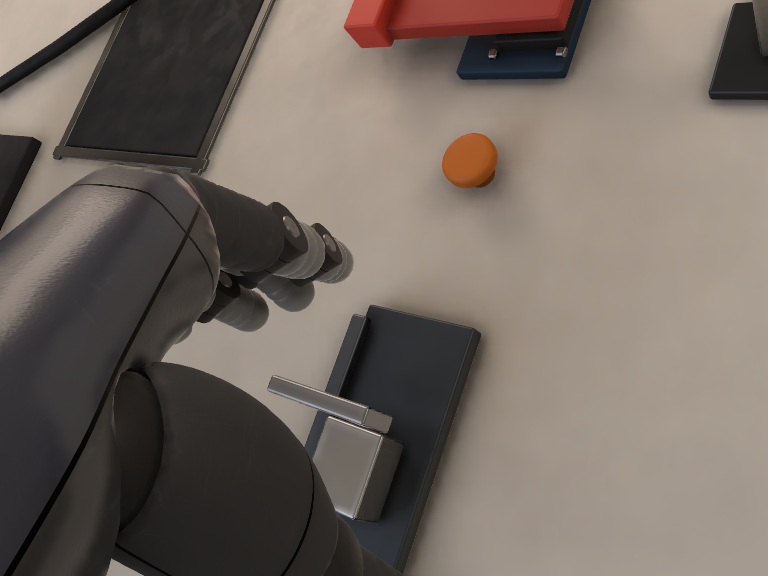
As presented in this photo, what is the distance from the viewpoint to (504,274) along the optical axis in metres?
0.425

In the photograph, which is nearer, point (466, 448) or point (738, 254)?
point (738, 254)

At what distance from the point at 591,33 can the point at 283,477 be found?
1.399 ft

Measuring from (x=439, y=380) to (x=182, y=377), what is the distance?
0.318m

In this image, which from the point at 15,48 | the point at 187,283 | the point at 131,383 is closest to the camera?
the point at 131,383

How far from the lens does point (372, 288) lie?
47.5cm

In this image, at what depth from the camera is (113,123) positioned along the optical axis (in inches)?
28.39

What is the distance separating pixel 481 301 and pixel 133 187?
322 millimetres

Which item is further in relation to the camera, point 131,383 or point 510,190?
point 510,190

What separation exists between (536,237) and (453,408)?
0.114 meters

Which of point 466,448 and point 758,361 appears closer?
point 758,361

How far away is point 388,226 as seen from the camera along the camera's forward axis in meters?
0.487

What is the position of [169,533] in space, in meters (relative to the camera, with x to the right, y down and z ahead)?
(-0.029, 0.033, 0.095)

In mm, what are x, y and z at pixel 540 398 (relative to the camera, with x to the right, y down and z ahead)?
(86, 61, 386)

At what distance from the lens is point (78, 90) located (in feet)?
2.617

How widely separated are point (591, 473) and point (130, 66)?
632 millimetres

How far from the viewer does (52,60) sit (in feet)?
2.824

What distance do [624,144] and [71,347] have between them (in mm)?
384

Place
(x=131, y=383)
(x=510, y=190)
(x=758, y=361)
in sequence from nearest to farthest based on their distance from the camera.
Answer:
1. (x=131, y=383)
2. (x=758, y=361)
3. (x=510, y=190)

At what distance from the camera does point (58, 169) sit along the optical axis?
0.758m

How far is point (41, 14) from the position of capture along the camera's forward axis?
92.7cm

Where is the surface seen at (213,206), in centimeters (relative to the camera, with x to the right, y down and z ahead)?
(-3.6, -1.7, 14.7)

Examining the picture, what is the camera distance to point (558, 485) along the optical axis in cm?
36.5
